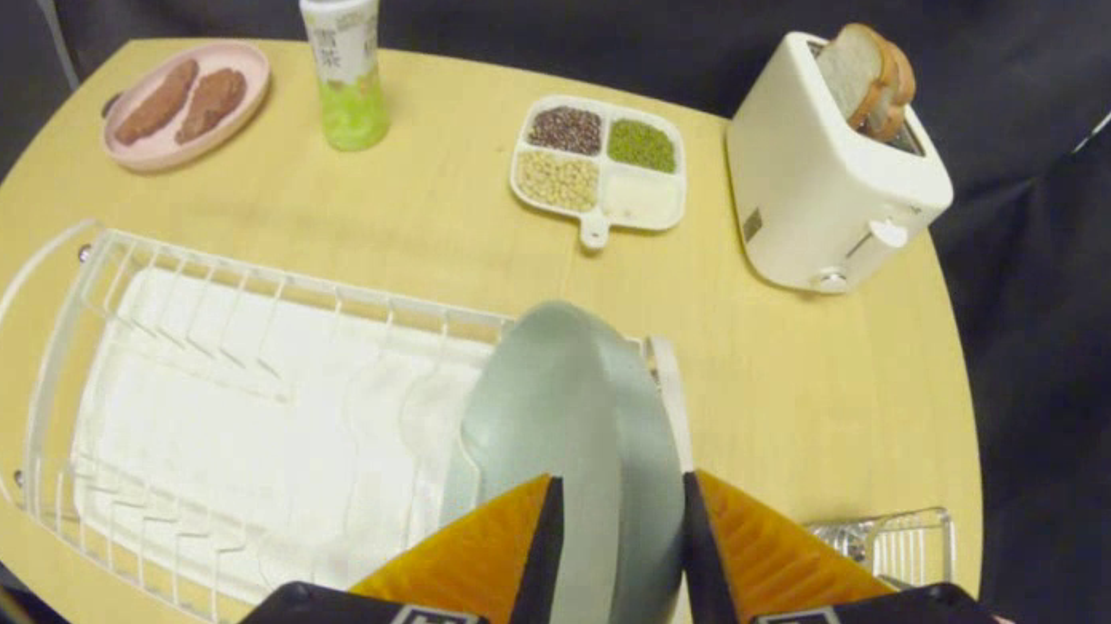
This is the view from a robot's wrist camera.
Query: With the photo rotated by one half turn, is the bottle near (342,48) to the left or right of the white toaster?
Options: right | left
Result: right
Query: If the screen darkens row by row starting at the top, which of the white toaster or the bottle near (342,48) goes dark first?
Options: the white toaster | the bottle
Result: the bottle
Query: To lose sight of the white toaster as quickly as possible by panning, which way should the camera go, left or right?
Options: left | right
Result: left
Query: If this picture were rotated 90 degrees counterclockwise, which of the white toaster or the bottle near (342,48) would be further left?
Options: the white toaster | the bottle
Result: the bottle
